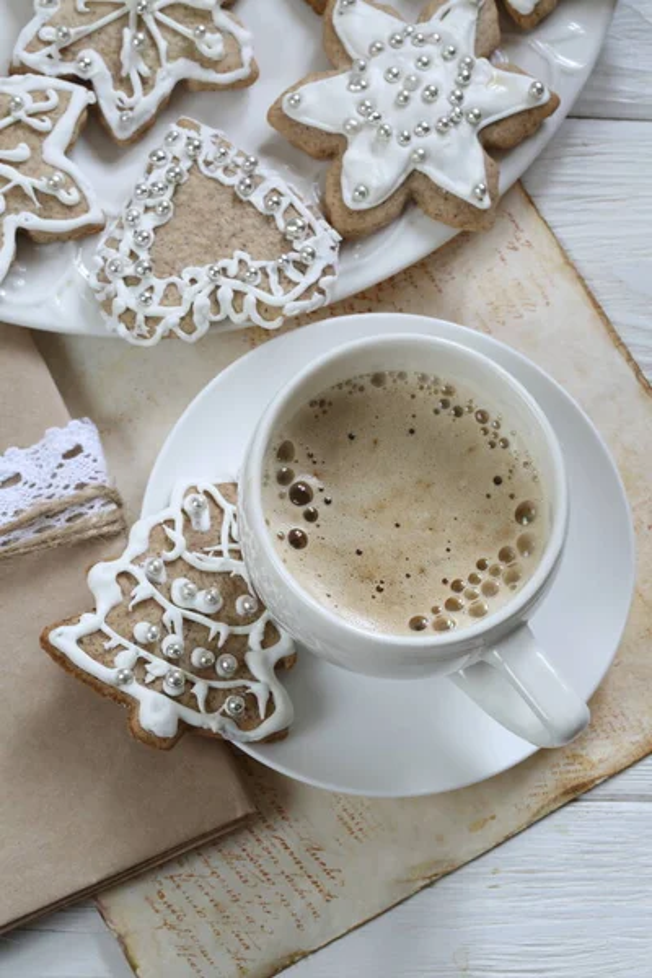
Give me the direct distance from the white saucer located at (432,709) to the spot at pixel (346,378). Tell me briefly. Around 0.109 m, point to point.
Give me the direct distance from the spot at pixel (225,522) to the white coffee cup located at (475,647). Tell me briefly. Around 0.102 m, point to point.
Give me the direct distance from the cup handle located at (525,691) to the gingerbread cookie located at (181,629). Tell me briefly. Around 0.116 m, point to point.
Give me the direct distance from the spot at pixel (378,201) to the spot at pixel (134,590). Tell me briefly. Around 0.148 m, point to point.
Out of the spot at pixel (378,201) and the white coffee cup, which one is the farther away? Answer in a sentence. My answer is the spot at pixel (378,201).
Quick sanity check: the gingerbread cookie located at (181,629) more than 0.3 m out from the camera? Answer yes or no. Yes.
